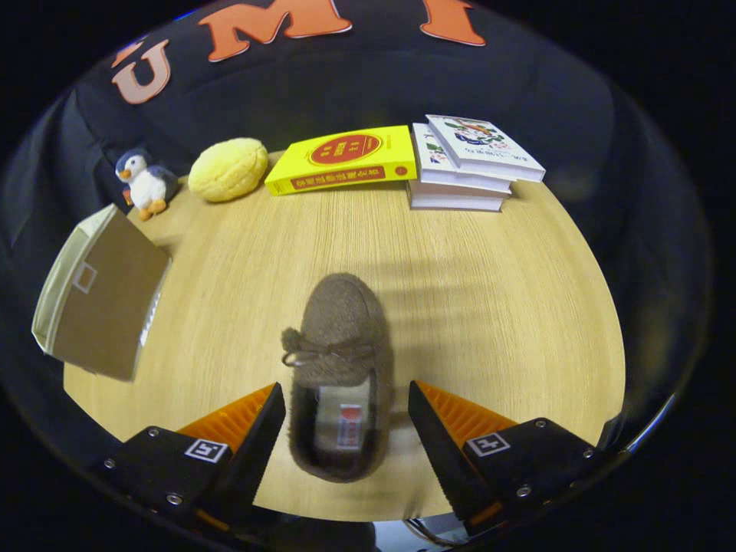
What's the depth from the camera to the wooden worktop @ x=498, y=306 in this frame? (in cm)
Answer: 26.4 cm
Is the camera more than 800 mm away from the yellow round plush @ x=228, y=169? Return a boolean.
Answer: false
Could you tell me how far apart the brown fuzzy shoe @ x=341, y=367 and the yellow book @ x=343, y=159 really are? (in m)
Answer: 0.353 m
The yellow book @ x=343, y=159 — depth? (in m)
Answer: 0.368 m
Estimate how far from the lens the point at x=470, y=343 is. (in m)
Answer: 0.245 m
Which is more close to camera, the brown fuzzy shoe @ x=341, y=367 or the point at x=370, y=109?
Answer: the brown fuzzy shoe @ x=341, y=367
